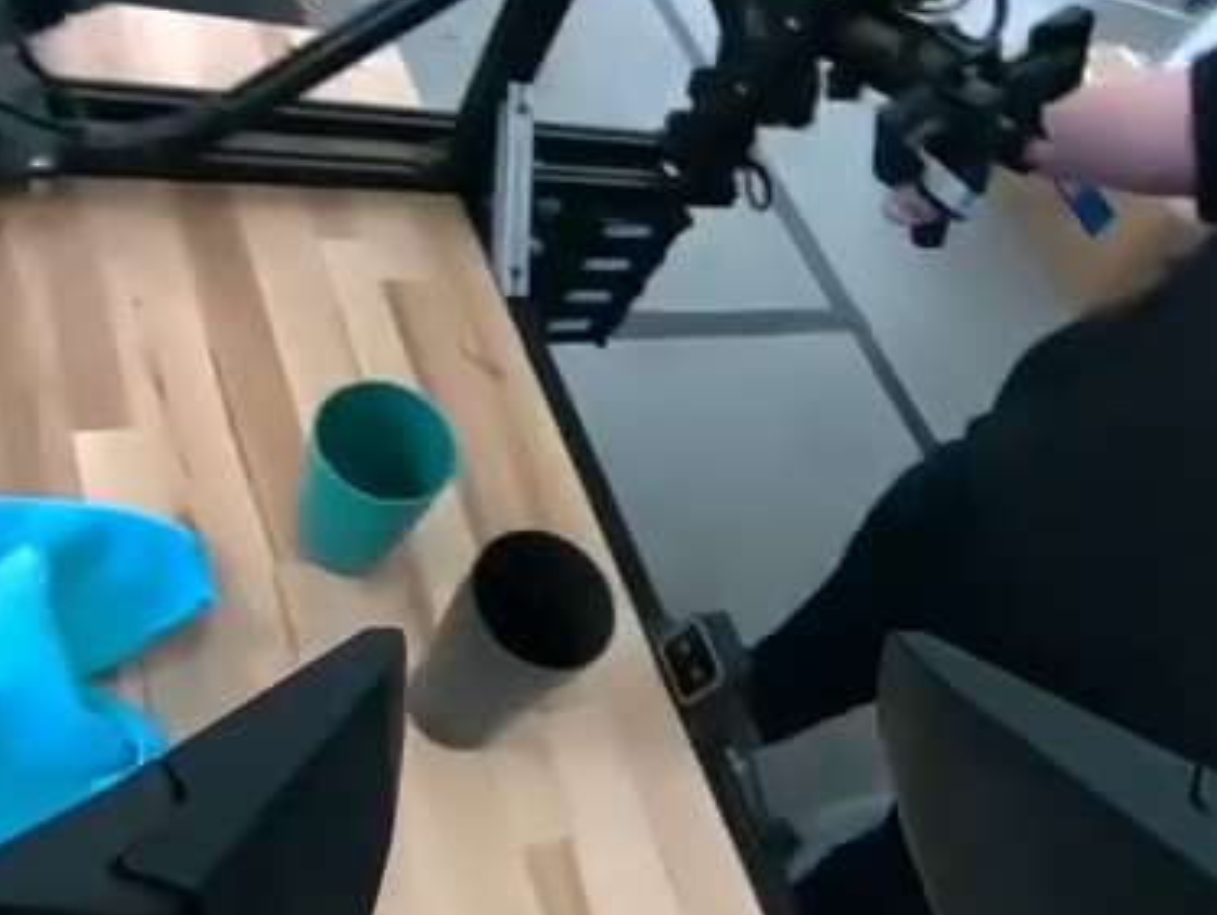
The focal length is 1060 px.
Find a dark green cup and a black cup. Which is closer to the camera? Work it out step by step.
Dark green cup: at (382, 447), depth ≈ 59.5 cm
Black cup: at (554, 607), depth ≈ 54.0 cm
Depths: 54.0 < 59.5
Closer: black cup
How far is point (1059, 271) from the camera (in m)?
2.888
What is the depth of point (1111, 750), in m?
0.077
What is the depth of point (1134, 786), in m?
0.071
